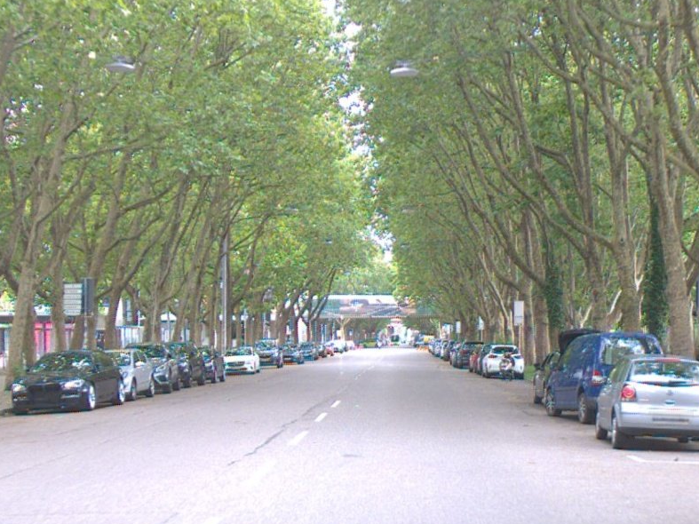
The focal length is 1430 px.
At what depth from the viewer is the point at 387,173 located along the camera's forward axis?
77439 millimetres

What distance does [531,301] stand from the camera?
7815 centimetres

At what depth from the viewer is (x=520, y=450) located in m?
21.2

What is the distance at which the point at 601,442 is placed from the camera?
23.7m

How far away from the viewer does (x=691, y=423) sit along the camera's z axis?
21.9 metres

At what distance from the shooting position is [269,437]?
2379 cm

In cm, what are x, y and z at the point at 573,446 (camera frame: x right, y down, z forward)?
(360, 282, 2280)

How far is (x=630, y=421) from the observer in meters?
22.1

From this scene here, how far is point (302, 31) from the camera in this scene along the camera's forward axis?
5232 cm

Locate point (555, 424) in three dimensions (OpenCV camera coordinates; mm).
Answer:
(4197, 3140, 28930)

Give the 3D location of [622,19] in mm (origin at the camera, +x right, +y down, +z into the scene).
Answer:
(5472, -4640, 28775)

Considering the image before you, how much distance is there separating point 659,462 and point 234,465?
6033mm

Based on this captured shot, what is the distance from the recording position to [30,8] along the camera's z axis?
31.3 metres
